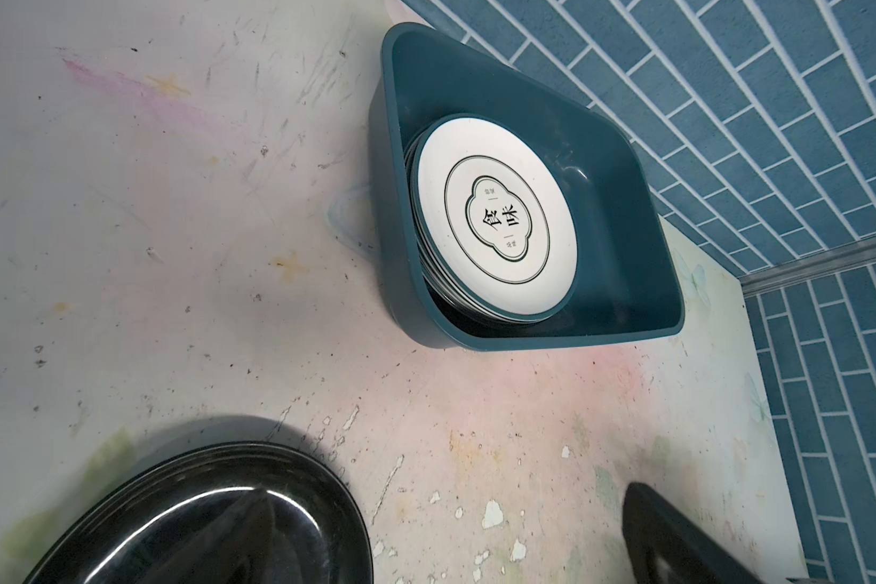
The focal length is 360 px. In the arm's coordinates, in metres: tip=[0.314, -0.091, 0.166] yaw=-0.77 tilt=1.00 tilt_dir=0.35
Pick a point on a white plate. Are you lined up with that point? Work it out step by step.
White plate: pixel (500, 225)
Going straight down, the gripper lands at: (304, 477)
Gap right in the picture: about 0.126 m
Gap up in the picture: about 0.177 m
Picture right, in the arm's axes = (cos(yaw), sin(yaw)) = (cos(-0.77), sin(-0.77)) = (0.718, -0.696)
Picture up, in the arm's axes = (-sin(yaw), cos(yaw)) = (0.696, 0.718)
Move = gap right * picture right + gap up * picture up = 0.126 * (0.718, -0.696) + 0.177 * (0.696, 0.718) = (0.214, 0.039) m
New position = tip + move = (0.314, -0.091) + (0.214, 0.039) = (0.528, -0.052) m
Distance to move = sqrt(0.214^2 + 0.039^2) = 0.218 m
Lined up (within 0.02 m)? 0.218 >= 0.02, so no
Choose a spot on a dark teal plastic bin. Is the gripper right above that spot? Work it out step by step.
Dark teal plastic bin: pixel (440, 78)
Going straight down, the gripper lands at: (304, 477)
Gap right in the picture: about 0.068 m
Gap up in the picture: about 0.306 m
Picture right, in the arm's axes = (cos(yaw), sin(yaw)) = (cos(-0.77), sin(-0.77)) = (0.718, -0.696)
Picture up, in the arm's axes = (-sin(yaw), cos(yaw)) = (0.696, 0.718)
Move = gap right * picture right + gap up * picture up = 0.068 * (0.718, -0.696) + 0.306 * (0.696, 0.718) = (0.262, 0.172) m
New position = tip + move = (0.314, -0.091) + (0.262, 0.172) = (0.576, 0.081) m
Distance to move = sqrt(0.262^2 + 0.172^2) = 0.313 m
Lined up (within 0.02 m)? 0.313 >= 0.02, so no
